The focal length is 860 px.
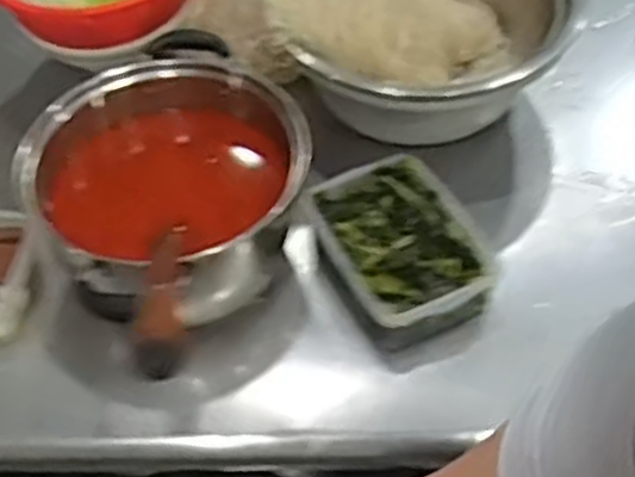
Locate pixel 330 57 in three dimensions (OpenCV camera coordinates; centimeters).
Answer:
(1.1, -18.0, 89.1)

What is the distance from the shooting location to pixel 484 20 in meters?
1.055

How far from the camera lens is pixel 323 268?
85.7 centimetres

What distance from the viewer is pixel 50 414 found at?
784mm

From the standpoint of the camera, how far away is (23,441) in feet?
2.539

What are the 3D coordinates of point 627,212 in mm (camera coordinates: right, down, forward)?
(304, -23, 882)

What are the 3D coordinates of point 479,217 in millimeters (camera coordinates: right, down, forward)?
(159, -19, 875)

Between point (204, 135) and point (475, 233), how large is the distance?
28.7 centimetres

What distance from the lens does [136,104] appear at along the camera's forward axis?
845 mm

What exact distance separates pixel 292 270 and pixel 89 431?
10.29 inches

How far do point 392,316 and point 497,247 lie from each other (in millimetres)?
149

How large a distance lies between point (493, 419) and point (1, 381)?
0.503 metres

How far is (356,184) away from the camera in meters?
0.879

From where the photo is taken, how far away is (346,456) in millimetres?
770

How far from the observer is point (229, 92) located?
86.6 centimetres

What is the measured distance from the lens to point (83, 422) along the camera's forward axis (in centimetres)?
78.3
